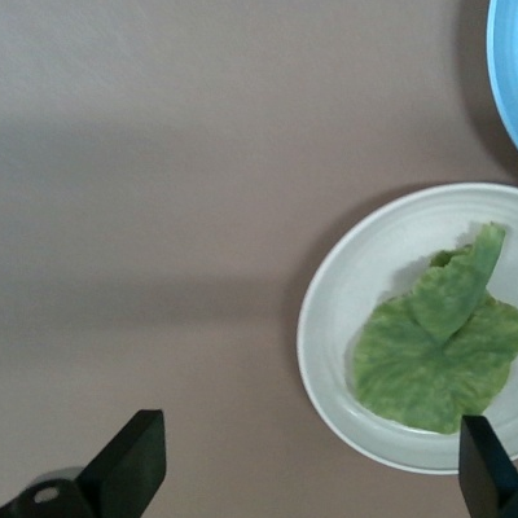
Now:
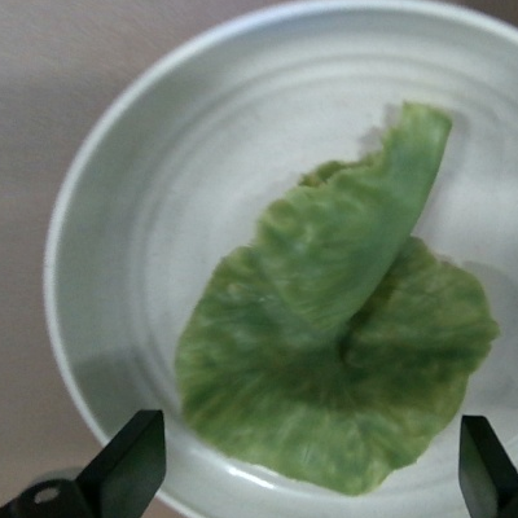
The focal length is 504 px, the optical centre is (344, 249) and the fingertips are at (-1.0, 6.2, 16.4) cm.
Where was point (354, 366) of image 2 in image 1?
[448, 359]
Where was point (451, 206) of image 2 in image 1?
[502, 271]
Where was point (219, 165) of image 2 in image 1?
[382, 253]
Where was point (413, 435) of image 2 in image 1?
[481, 397]
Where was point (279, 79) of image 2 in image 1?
[418, 212]
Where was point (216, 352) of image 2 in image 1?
[376, 354]
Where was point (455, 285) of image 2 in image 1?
[506, 312]
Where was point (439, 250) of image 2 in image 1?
[495, 294]
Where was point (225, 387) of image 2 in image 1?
[377, 374]
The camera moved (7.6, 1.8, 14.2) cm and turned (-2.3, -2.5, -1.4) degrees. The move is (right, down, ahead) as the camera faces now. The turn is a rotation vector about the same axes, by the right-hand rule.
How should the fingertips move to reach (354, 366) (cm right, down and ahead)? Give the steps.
Match in image 1: (448, 359)
Lens distortion: small
With the camera's turn undone = (448, 359) rotated by (2.3, 2.5, 1.4) degrees = (468, 342)
Disparity in x = 468 - 354 = 114 px
Pixels from centre = 468 - 344 = 124 px
Depth = (focal length * move right - pixels from centre * move ahead) / disparity = (504 * 7.6 - 124 * 14.2) / 114 = (3830.4 - 1760.8) / 114 = 2069.6 / 114 = 18.2 cm
Right of the camera = (x - centre x) * depth / focal length = (354 - 344) * 18.2 / 504 = 0.4 cm
Down from the camera = (y - centre y) * depth / focal length = (366 - 249) * 18.2 / 504 = 4.2 cm
From the fingertips = (right, down, depth) - fingertips = (0.4, 4.2, 18.2) - (-1.0, 6.2, 16.4) = (1.4, -2.0, 1.8) cm
Would closing now pinch that exact spot? no
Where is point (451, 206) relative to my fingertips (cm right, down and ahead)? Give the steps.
Match in image 1: (502, 271)
Lens distortion: small
With the camera's turn undone = (502, 271) rotated by (2.3, 2.5, 1.4) degrees = (526, 255)
Disparity in x = 526 - 451 = 75 px
Pixels from centre = 526 - 344 = 182 px
Depth = (focal length * move right - pixels from centre * move ahead) / disparity = (504 * 7.6 - 182 * 14.2) / 75 = (3830.4 - 2584.4) / 75 = 1246 / 75 = 16.6 cm
Right of the camera = (x - centre x) * depth / focal length = (451 - 344) * 16.6 / 504 = 3.5 cm
Down from the camera = (y - centre y) * depth / focal length = (206 - 249) * 16.6 / 504 = -1.4 cm
From the fingertips = (right, down, depth) - fingertips = (3.5, -1.4, 16.6) - (-1.0, 6.2, 16.4) = (4.5, -7.6, 0.2) cm
Would closing now pinch that exact spot? no
